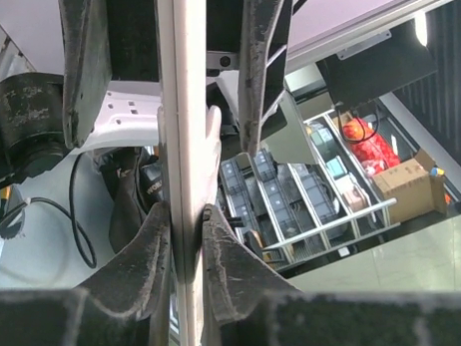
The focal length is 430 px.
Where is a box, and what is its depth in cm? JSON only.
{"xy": [406, 183], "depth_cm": 398.1}
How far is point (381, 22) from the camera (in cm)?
74.2
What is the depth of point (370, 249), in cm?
427.5
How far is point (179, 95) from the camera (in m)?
0.100
